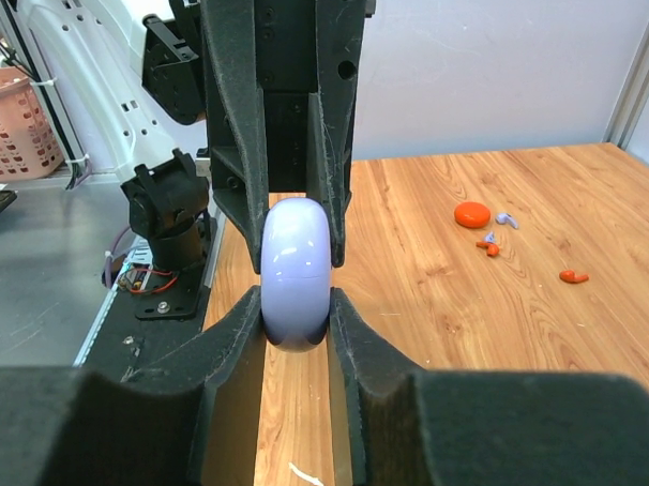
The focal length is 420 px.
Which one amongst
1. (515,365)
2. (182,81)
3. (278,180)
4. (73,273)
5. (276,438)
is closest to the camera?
(278,180)

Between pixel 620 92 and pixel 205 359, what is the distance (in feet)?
3.055

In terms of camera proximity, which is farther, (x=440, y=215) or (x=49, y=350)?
(x=440, y=215)

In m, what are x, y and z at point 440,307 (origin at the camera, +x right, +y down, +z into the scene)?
(0.132, 0.073, 0.474)

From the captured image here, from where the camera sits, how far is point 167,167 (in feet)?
1.471

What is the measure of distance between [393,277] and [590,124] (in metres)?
0.574

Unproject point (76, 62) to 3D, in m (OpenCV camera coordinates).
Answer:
(-0.243, -0.177, 0.399)

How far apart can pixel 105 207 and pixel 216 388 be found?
2.316ft

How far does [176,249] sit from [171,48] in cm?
26.6

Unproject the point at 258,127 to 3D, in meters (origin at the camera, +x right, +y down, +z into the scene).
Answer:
(-0.025, -0.043, 0.154)

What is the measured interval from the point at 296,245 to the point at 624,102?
0.889 meters

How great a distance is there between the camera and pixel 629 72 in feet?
2.431

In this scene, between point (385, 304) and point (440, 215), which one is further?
point (440, 215)

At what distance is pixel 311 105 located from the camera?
166 millimetres

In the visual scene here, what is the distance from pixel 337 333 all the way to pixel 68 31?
1.451ft

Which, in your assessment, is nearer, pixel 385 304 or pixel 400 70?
pixel 385 304

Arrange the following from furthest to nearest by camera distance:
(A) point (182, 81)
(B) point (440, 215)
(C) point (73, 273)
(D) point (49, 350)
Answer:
(B) point (440, 215)
(C) point (73, 273)
(D) point (49, 350)
(A) point (182, 81)

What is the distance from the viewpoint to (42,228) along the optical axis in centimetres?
63.6

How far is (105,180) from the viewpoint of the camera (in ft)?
2.472

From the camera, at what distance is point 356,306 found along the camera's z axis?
0.481m

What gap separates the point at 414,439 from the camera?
39 mm

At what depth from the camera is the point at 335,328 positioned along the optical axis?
0.348 ft

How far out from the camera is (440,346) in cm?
43.2
